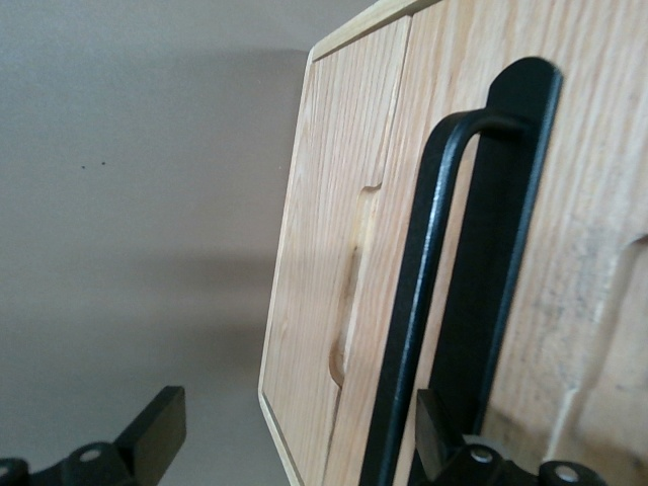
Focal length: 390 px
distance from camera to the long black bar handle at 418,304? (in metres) Looks like 0.126 m.
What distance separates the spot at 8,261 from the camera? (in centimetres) Somewhere near 29.2 cm.
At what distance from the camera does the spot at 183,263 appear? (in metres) 0.343 m or so.
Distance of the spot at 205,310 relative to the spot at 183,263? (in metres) About 0.049 m apart.
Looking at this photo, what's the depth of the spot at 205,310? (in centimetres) I'd estimate 36.0 cm.
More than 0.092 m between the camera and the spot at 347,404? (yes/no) Yes
